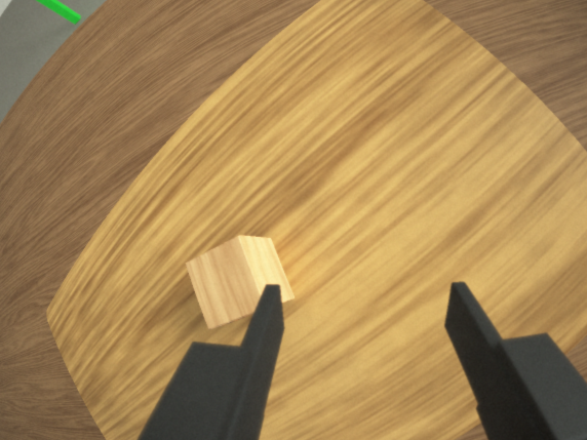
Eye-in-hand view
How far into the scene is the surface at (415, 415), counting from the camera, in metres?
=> 0.174 m from the camera.
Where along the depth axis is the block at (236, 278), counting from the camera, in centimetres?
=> It's about 17.8 cm away.
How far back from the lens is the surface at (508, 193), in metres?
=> Roughly 0.166 m from the viewpoint.
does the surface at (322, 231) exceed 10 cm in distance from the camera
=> Yep.
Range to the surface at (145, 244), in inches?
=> Depth: 10.2 in.
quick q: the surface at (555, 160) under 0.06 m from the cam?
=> Nope.
